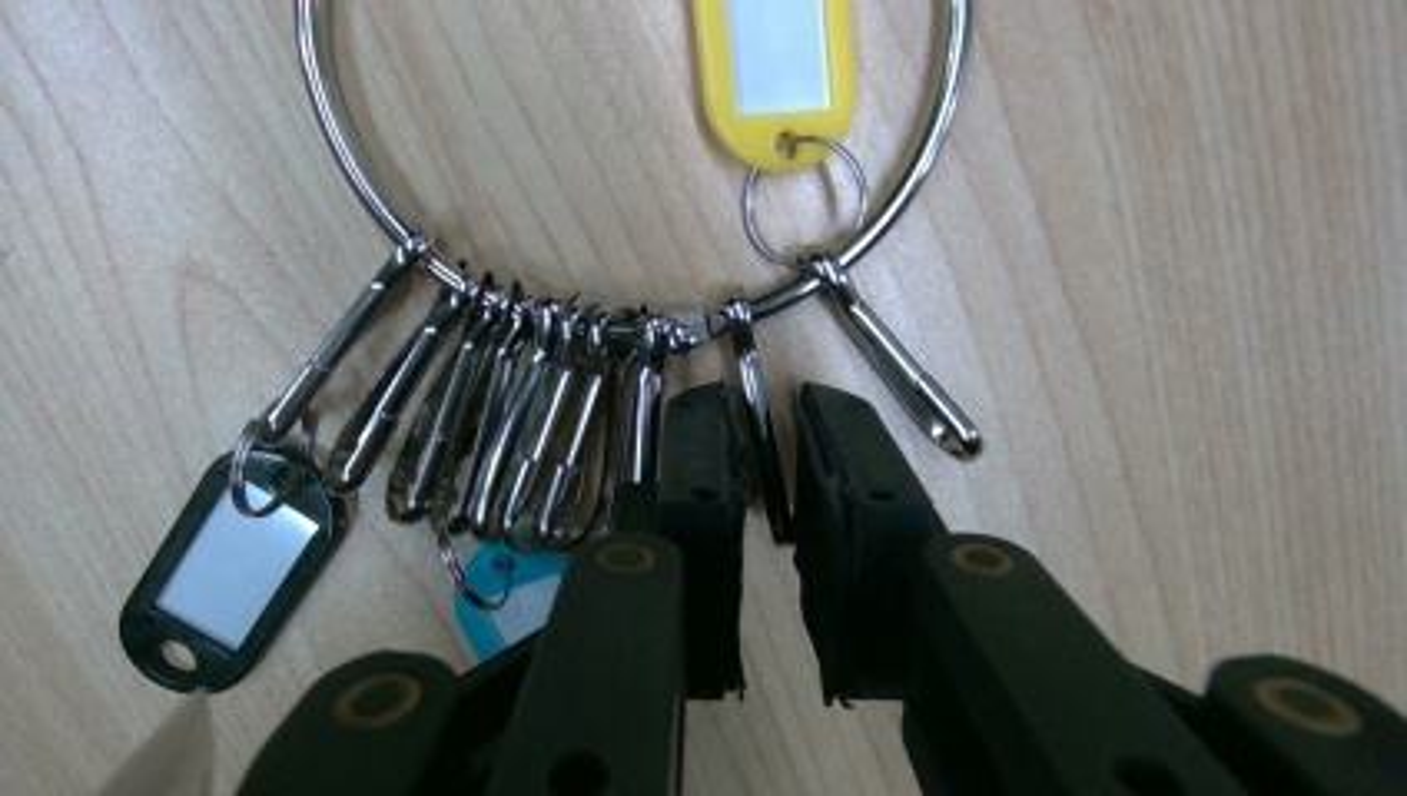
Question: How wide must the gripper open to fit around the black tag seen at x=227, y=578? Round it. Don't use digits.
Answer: Two centimetres

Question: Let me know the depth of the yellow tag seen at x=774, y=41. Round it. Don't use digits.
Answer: Ten centimetres

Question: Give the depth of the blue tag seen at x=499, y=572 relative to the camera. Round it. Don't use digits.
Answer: Twelve centimetres

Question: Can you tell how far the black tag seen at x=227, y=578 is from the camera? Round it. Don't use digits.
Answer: Eleven centimetres

